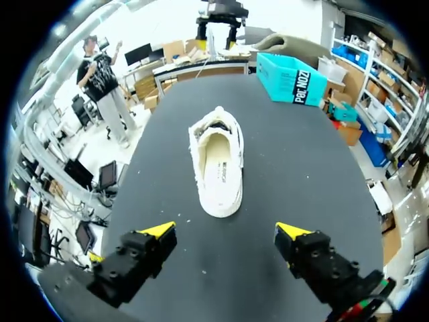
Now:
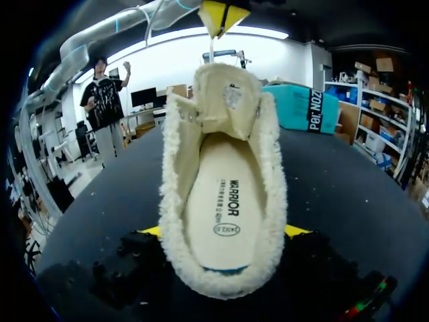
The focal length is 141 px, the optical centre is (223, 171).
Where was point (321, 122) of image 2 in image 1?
[306, 96]
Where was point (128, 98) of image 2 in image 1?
[122, 60]
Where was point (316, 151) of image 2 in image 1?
[288, 129]
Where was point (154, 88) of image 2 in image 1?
[149, 44]
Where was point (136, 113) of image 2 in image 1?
[132, 71]
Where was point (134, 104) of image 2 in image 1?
[129, 63]
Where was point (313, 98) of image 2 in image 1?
[300, 78]
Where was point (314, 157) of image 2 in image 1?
[283, 136]
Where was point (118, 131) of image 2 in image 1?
[120, 94]
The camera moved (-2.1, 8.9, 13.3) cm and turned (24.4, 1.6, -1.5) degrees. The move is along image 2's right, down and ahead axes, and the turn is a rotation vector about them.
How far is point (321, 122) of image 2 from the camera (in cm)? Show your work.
In image 1: (306, 96)
Lens distortion: too large to triangulate
Depth by eye ≈ 37.3 cm
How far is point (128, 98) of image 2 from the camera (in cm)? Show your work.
In image 1: (122, 60)
Lens distortion: too large to triangulate
Depth by eye ≈ 244.7 cm
